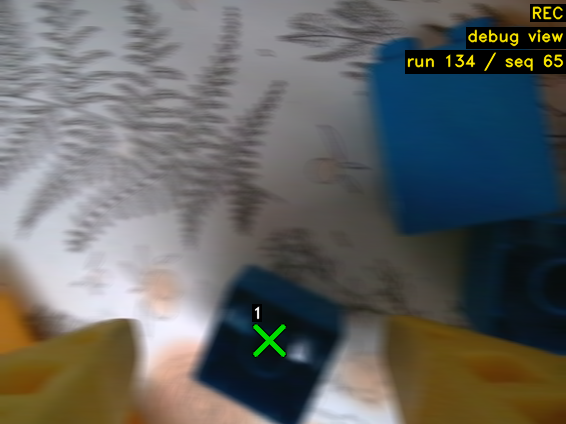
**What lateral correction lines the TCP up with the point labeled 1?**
0.002 meters to the right

